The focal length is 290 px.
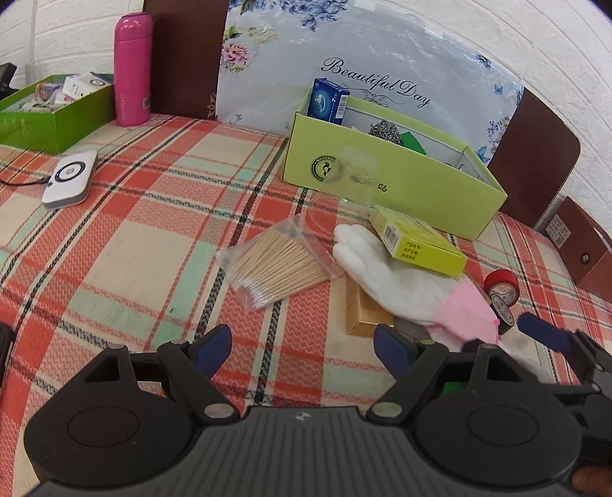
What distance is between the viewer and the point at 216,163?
329 mm

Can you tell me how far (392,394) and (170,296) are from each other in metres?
0.186

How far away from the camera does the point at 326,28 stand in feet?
1.005

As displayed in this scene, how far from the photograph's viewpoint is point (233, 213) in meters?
0.278

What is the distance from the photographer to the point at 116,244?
0.216m

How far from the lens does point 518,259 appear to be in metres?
0.367

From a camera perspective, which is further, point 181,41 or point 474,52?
point 181,41

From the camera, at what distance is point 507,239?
1.295 feet

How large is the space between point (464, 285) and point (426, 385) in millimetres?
190

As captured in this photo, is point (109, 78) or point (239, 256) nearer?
point (239, 256)

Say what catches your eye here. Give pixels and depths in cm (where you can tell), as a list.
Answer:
- clear plastic cup (344, 184)
- pink bottle (132, 69): 30.8 cm
- yellow-green carton (417, 241): 20.8 cm
- dark green box (50, 111)
- gold box (363, 310): 21.2 cm
- light green open box (383, 172): 29.9 cm

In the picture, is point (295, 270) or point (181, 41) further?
point (181, 41)

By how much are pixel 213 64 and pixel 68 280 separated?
37.7 centimetres

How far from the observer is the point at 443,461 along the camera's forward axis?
0.129 feet

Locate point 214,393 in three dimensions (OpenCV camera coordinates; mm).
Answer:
(-23, 35, 66)

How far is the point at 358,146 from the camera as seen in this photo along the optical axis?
0.922 feet

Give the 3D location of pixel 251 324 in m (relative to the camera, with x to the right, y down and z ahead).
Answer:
(-0.038, 0.048, 0.207)

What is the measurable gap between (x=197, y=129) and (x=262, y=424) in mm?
432
